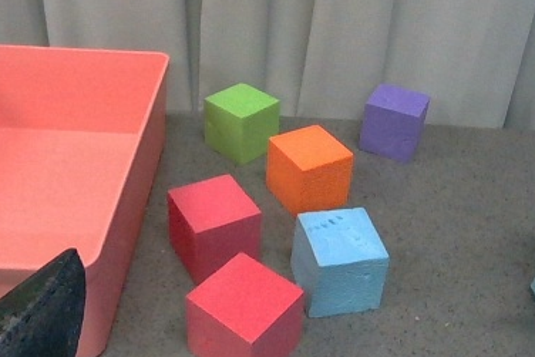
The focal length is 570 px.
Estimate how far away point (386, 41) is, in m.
0.672
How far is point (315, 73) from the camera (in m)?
0.688
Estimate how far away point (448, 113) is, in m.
0.722
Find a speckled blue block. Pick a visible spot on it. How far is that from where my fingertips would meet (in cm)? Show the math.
Where the fingertips would meet: at (323, 270), depth ≈ 10.2 cm
Speckled blue block: at (340, 263), depth ≈ 42.0 cm
Forward = object depth − fingertip depth = 42.0 − 10.2 = 31.8 cm
Right of the fingertips ≈ 4.5 cm
Down from the fingertips ≈ 5.3 cm
Distance = √(forward² + right² + down²) = √(31.8² + 4.5² + 5.3²) = 32.6 cm
